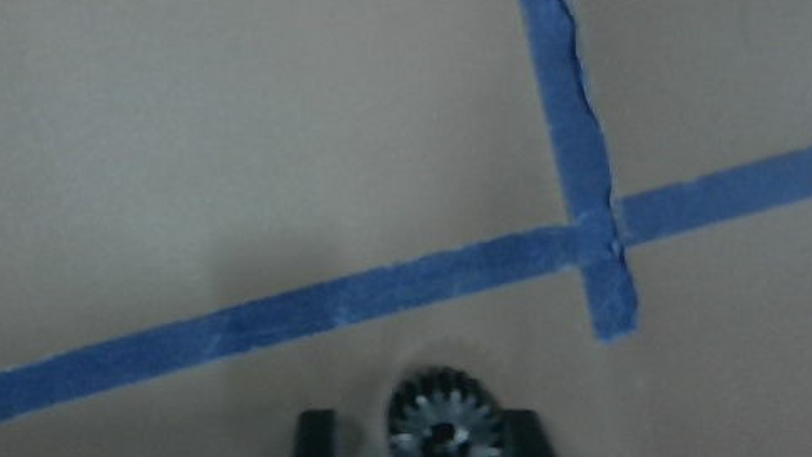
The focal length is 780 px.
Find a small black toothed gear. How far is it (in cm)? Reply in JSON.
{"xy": [442, 417], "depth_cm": 15.3}
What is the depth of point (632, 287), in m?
0.154
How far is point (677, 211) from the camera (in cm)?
15.1
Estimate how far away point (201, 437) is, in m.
0.157
